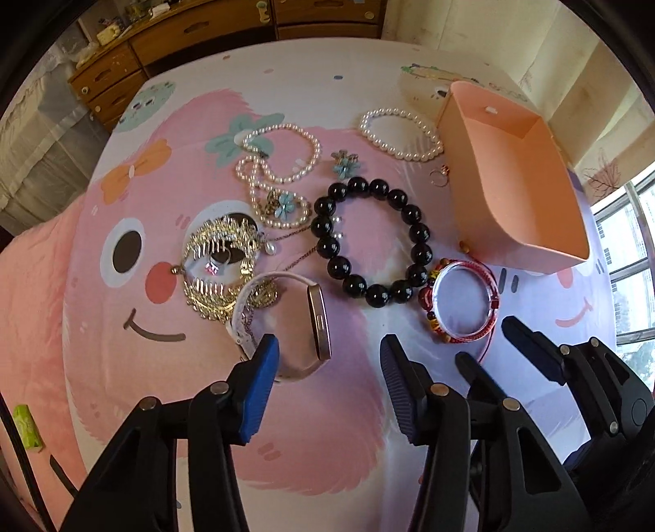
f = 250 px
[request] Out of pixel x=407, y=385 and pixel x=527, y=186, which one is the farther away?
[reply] pixel x=527, y=186
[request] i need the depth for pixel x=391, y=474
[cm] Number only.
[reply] 13.3
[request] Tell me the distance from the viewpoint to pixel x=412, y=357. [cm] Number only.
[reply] 15.3
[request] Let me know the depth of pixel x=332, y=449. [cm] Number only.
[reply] 14.0
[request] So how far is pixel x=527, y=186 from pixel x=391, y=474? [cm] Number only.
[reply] 28.8
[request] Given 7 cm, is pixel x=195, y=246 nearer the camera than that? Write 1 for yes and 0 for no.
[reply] 0
